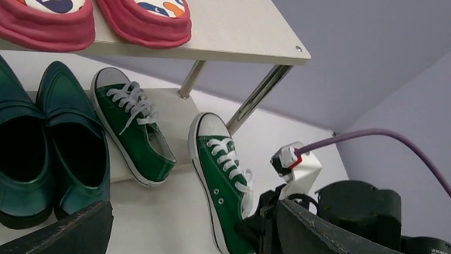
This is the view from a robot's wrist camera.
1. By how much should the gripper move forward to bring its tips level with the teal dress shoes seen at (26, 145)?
19.4 cm.
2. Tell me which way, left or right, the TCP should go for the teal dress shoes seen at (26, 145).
Left.
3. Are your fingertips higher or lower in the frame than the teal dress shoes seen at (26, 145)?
Lower.
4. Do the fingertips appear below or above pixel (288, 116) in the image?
Below.
